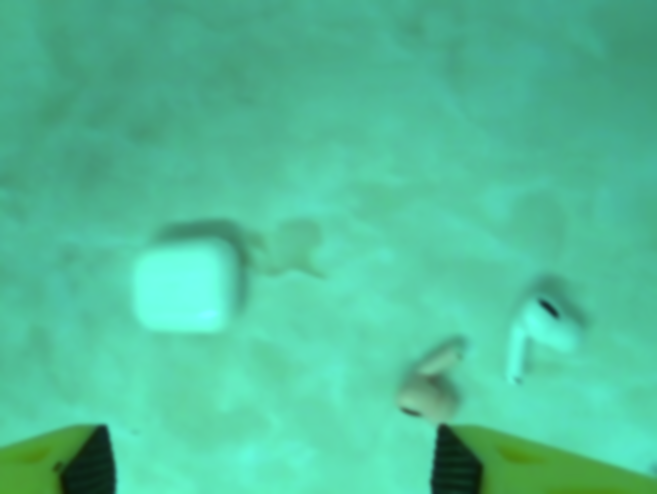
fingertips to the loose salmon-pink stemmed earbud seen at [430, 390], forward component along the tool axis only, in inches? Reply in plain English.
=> 4.1 inches ahead.
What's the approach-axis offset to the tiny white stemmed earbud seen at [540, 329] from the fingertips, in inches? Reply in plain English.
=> 3.9 inches ahead.
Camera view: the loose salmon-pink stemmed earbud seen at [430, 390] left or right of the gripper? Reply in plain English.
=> Right, as far as I can tell.
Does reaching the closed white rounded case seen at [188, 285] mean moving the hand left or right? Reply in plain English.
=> left
